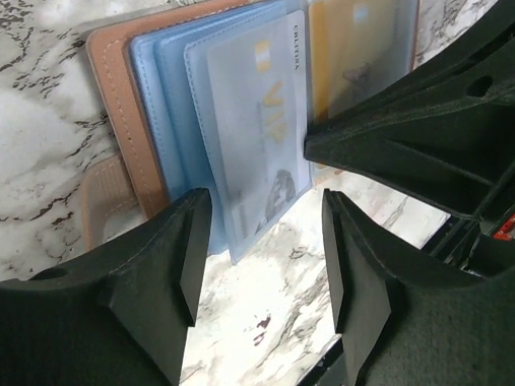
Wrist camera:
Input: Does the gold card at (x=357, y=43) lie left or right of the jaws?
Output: Right.
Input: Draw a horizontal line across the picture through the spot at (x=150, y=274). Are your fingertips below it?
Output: No.
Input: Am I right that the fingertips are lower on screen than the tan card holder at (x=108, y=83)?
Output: Yes.
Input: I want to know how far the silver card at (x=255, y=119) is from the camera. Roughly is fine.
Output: That's 6 inches.
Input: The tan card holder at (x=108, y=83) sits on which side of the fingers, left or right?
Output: My answer: left.
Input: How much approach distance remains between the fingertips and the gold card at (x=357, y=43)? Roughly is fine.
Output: About 3 inches along the axis.
